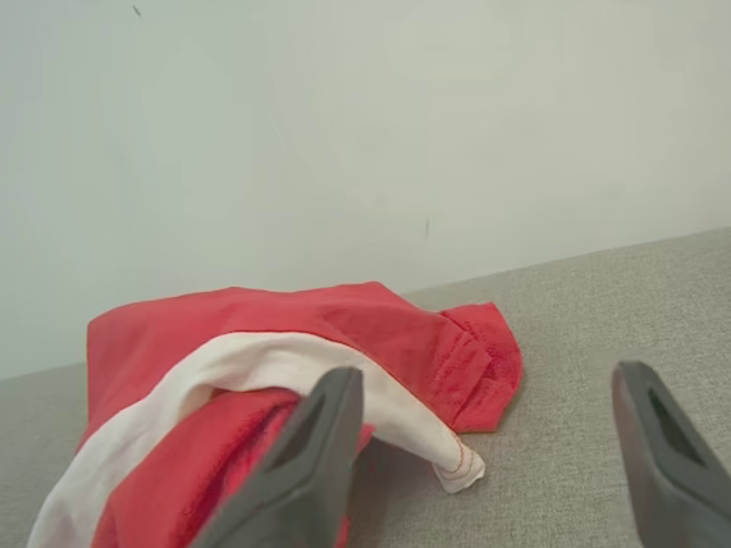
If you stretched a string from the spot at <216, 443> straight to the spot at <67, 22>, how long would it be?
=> About 0.561 meters.
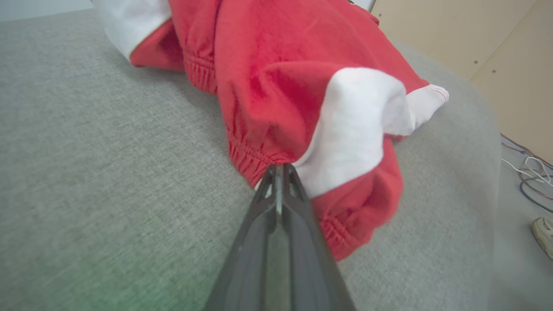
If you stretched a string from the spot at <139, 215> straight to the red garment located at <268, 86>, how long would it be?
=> About 0.081 meters.
